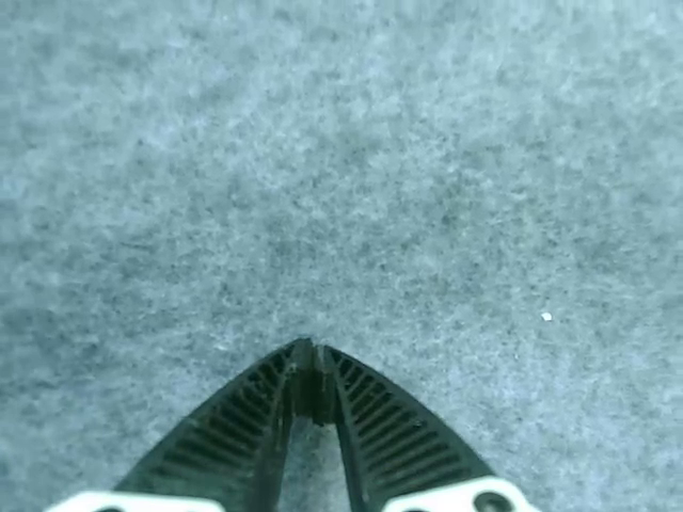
the point at 59,227 z-depth - 127 mm.
distance camera to the point at 634,411 - 129 mm.
the point at 96,426 range from camera - 126 mm.
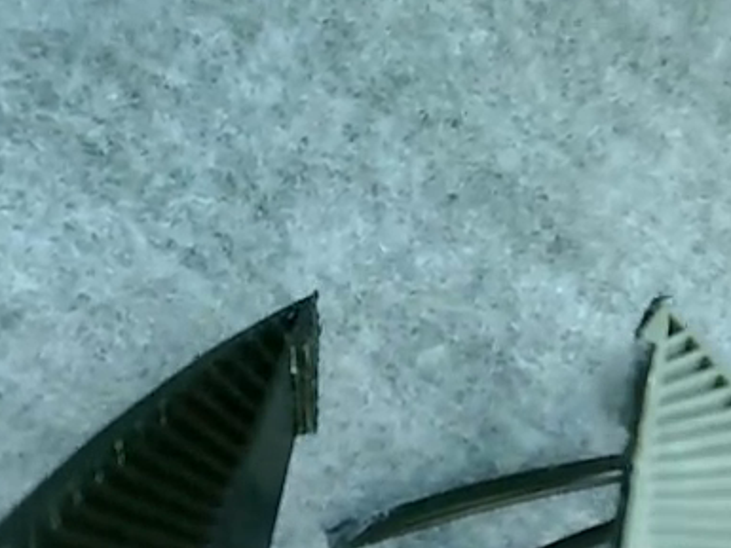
the point at 669,319 z-depth - 120 mm.
distance camera to the point at 471,27 - 126 mm.
the point at 71,385 range from camera - 129 mm.
